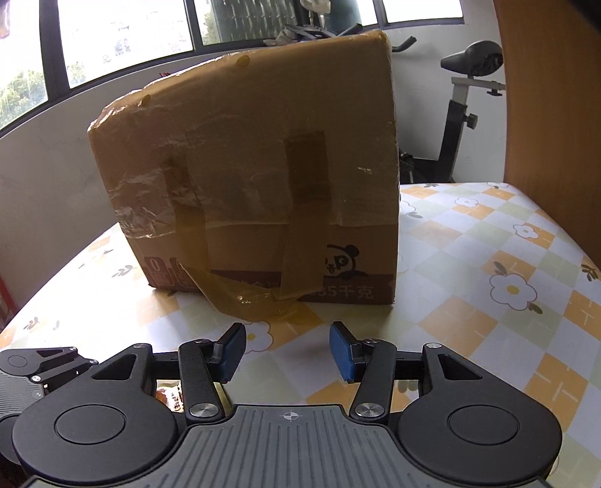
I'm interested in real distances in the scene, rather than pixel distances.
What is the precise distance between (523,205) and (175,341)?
21.20 inches

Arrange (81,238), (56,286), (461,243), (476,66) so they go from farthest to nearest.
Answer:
1. (81,238)
2. (476,66)
3. (56,286)
4. (461,243)

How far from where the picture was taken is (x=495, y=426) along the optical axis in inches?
1.65

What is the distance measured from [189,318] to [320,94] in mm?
239

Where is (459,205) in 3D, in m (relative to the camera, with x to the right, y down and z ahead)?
(0.267, -0.088, 0.375)

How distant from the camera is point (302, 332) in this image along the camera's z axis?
236mm

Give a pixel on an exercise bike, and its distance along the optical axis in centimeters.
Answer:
(461, 112), 69.3 centimeters

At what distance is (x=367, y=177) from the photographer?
0.582 feet

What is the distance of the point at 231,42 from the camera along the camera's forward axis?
1144 mm

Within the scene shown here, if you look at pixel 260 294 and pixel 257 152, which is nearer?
pixel 257 152

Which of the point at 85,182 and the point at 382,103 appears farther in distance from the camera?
the point at 85,182

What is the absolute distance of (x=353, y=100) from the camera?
0.150 m

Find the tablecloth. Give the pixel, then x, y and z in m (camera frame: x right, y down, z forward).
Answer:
(469, 244), at (0.217, -0.020, 0.288)

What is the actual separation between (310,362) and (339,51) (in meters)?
0.219

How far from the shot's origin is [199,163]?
0.202 metres

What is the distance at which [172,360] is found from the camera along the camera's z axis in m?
0.086

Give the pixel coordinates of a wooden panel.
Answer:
[548,94]

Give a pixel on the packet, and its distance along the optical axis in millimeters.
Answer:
(169, 395), 193 millimeters

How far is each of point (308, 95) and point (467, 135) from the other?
3.790 ft

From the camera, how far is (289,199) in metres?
0.202

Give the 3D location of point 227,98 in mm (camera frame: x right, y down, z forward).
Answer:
(-42, -111, 166)
